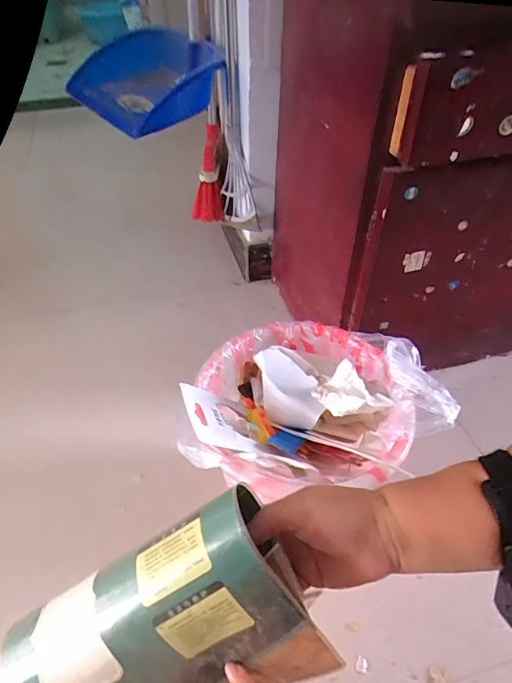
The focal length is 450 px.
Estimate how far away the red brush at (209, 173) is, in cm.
105.3
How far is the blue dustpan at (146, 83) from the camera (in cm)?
88.9
